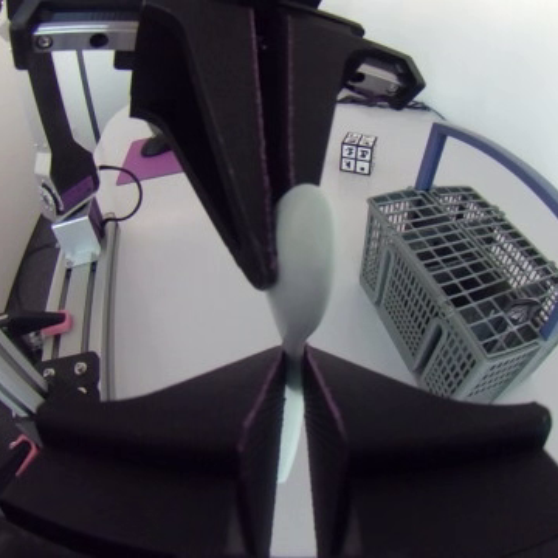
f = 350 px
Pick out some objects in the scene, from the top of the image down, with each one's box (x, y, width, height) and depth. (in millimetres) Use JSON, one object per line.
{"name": "black and white cube", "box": [339, 132, 38, 43], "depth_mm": 629}
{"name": "black computer mouse", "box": [141, 135, 29, 23], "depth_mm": 735}
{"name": "purple mouse pad", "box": [116, 140, 65, 46], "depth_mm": 697}

